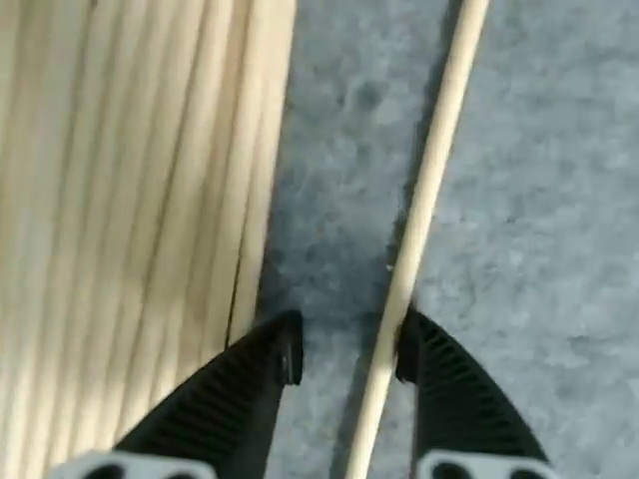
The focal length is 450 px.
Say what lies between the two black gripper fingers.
a thin wooden stick
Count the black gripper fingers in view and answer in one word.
Two
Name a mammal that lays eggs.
the echidna
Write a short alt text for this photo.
Gripper over wooden sticks on a grey surface
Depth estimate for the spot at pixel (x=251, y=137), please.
10.9 cm
